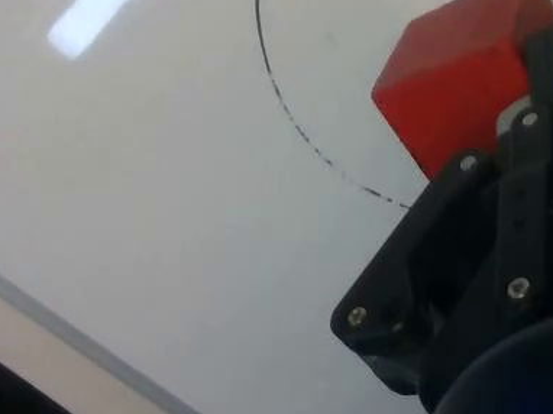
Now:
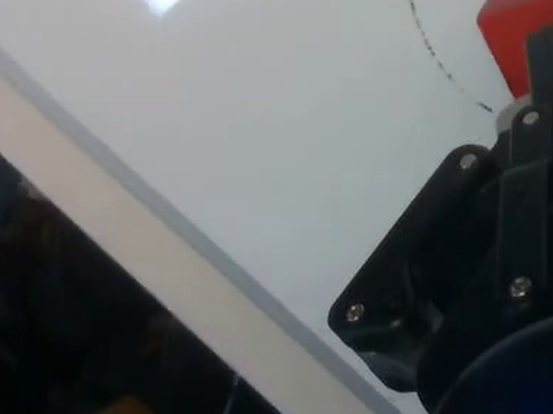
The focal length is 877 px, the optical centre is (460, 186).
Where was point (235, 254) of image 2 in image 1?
[125, 355]
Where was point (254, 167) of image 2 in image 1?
[130, 266]
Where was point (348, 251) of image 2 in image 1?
[246, 345]
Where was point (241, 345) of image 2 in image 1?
out of view
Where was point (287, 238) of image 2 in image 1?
[179, 336]
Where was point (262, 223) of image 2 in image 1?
[149, 323]
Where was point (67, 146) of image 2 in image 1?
out of view
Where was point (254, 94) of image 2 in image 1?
[118, 192]
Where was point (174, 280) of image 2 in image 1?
[64, 384]
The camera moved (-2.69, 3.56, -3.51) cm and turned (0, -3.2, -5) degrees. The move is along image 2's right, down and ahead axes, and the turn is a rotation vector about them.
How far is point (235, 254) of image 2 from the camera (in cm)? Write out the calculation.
In image 1: (125, 355)
Lens distortion: small
With the camera's turn undone = (125, 355) rotated by (0, 3.2, 5) degrees = (167, 325)
Disparity in y = 325 − 254 = 71 px
Pixels from centre = 325 − 186 = 139 px
Depth = (focal length × move down − pixels from centre × move ahead) / disparity = (877 × 3.56 − 139 × (-3.51)) / 71 = (3122.12 − (-487.89)) / 71 = 3610.01 / 71 = 50.8 cm
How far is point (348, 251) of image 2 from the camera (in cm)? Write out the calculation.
In image 1: (246, 345)
Lens distortion: small
With the camera's turn undone = (246, 345) rotated by (0, 3.2, 5) degrees = (284, 326)
Disparity in y = 326 − 251 = 75 px
Pixels from centre = 326 − 186 = 140 px
Depth = (focal length × move down − pixels from centre × move ahead) / disparity = (877 × 3.56 − 140 × (-3.51)) / 75 = (3122.12 − (-491.4)) / 75 = 3613.52 / 75 = 48.2 cm
